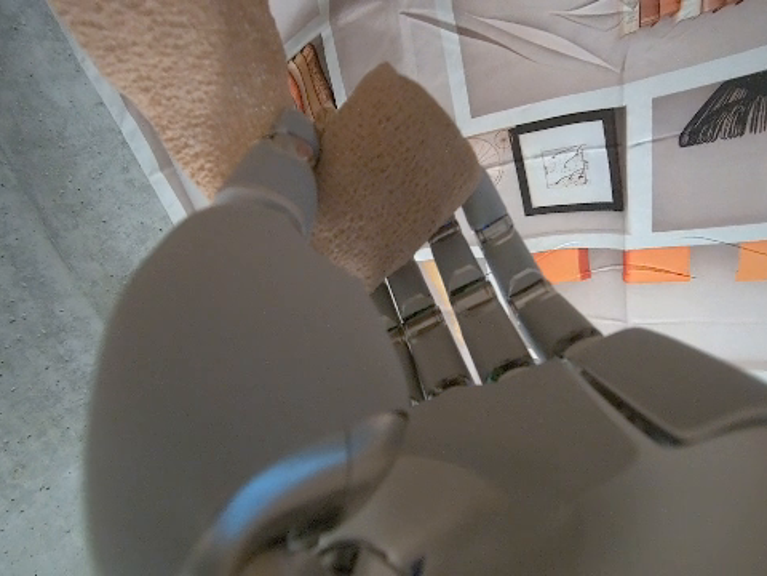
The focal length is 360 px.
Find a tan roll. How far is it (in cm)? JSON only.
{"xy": [382, 184], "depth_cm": 12.0}
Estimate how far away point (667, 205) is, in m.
0.362
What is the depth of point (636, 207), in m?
0.375
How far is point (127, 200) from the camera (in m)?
0.805
